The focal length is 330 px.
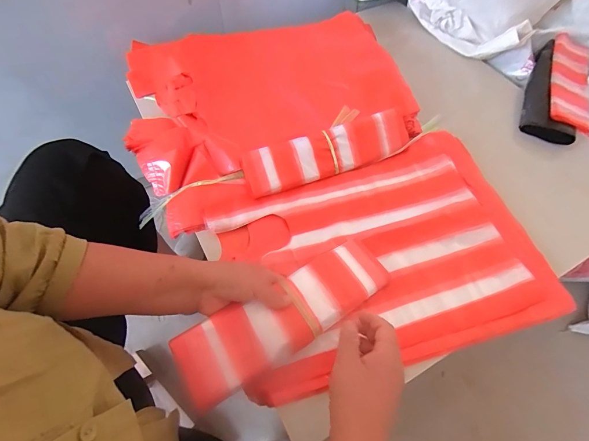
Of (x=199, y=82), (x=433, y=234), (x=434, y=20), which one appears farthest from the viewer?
(x=434, y=20)

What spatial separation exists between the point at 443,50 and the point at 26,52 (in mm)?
953

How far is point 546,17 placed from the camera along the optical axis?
0.838 meters

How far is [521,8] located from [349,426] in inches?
35.51

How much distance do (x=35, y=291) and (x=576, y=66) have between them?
40.38 inches

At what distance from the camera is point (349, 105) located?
0.629 meters

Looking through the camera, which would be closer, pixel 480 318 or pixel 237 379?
pixel 237 379

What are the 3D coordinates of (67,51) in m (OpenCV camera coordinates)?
(-0.516, -0.385, 0.709)

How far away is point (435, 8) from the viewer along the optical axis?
793 mm

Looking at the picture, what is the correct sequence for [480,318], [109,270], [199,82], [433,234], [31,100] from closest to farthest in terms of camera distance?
[109,270] → [480,318] → [433,234] → [199,82] → [31,100]

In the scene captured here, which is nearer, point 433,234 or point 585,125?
point 433,234

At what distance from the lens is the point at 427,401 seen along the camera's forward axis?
0.799 meters

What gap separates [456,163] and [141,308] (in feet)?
1.834

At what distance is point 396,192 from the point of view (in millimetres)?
579

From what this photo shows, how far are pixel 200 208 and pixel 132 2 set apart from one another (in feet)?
1.779

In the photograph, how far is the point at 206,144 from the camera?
1.937 ft

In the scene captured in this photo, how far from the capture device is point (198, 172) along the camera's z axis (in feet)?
1.885

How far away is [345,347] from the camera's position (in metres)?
0.357

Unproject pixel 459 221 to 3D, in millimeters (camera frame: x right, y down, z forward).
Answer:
(270, 0, 548)

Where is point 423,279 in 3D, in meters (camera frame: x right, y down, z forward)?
(0.194, 0.089, 0.504)

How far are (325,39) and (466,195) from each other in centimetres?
42.0

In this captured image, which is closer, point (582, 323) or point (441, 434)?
point (441, 434)

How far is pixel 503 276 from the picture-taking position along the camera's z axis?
1.644 ft
